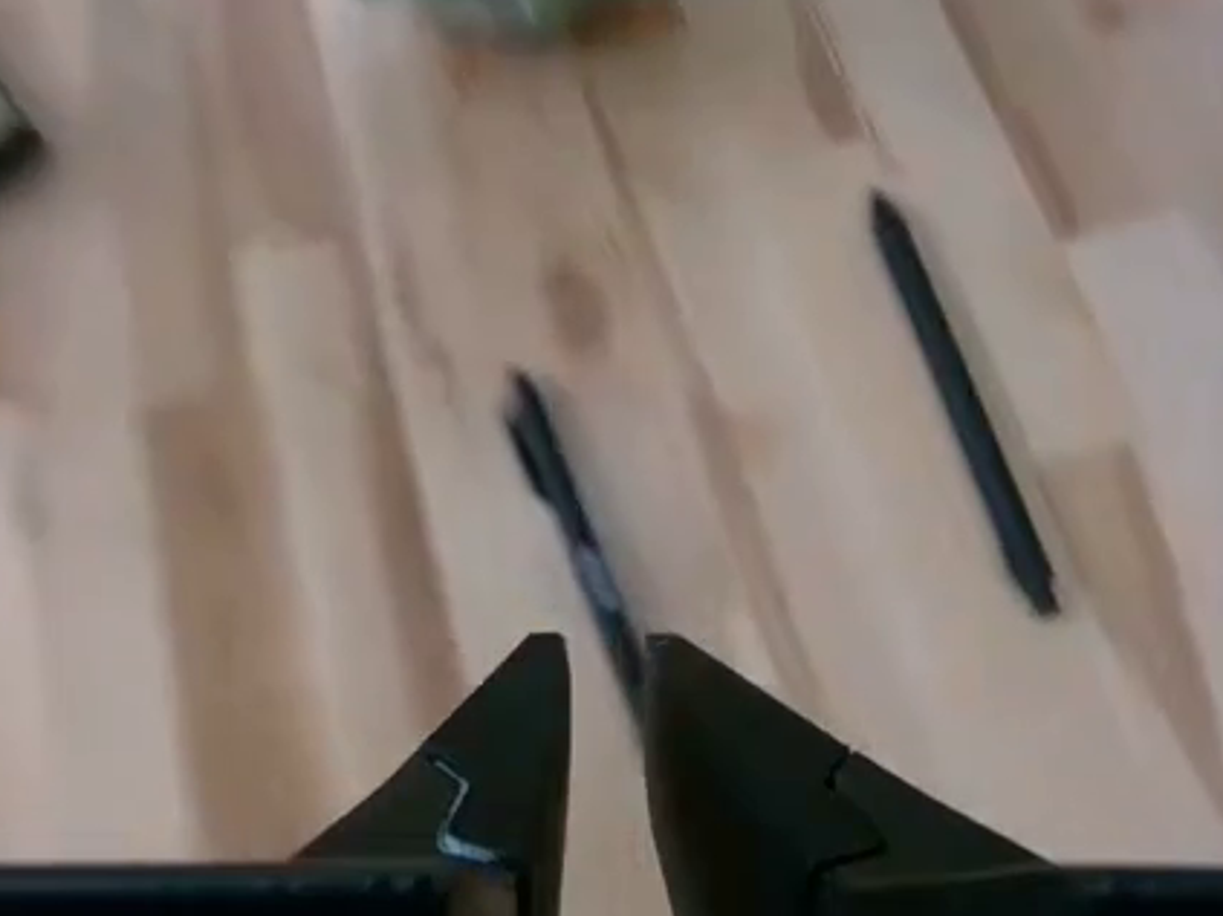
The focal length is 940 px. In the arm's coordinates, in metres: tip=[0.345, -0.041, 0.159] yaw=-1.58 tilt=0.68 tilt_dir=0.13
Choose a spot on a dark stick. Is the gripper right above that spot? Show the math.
Dark stick: at (1027, 559)
Going straight down, the gripper lands at: (638, 772)
Error right in the picture ≈ 0.113 m
Error up in the picture ≈ 0.059 m
Picture right, in the arm's axes = (cos(yaw), sin(yaw)) = (cos(-1.58), sin(-1.58)) = (-0.009, -1.000)
Picture up, in the arm's axes = (-sin(yaw), cos(yaw)) = (1.000, -0.009)
Move = error right * picture right + error up * picture up = 0.113 * (-0.009, -1.000) + 0.059 * (1.000, -0.009) = (0.058, -0.114) m
New position = tip + move = (0.345, -0.041) + (0.058, -0.114) = (0.403, -0.155) m
Distance to move = sqrt(0.058^2 + (-0.114)^2) = 0.128 m
Lined up (within 0.02 m)? 0.128 >= 0.02, so no
